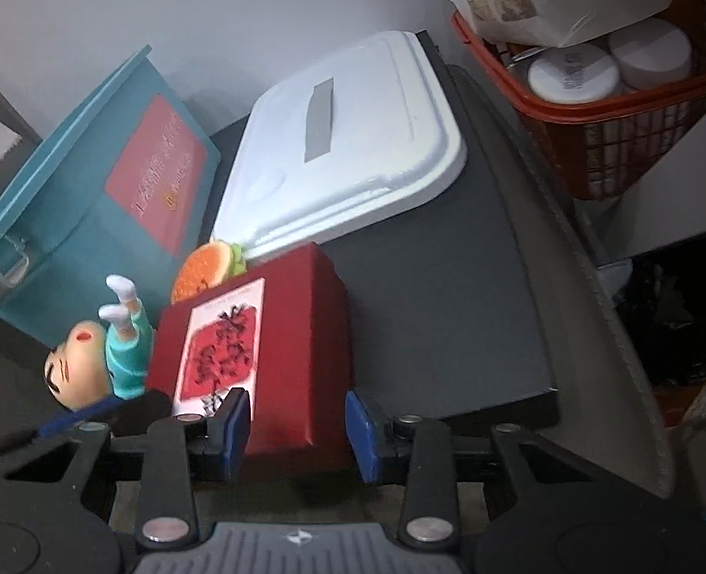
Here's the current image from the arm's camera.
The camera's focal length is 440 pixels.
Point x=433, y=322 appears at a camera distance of 21.6cm.
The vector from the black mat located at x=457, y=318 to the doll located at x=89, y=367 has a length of 22.9cm.
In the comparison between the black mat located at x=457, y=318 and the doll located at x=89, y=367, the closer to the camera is the black mat.
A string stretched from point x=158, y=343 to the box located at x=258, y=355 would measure 8.3cm.
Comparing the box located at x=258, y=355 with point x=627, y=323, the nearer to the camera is the box located at x=258, y=355.
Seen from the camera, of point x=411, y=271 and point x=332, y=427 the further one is point x=411, y=271.
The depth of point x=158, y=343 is 24.1cm.
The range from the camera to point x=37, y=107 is 47.4cm.
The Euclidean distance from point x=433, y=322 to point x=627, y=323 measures 27.5cm.
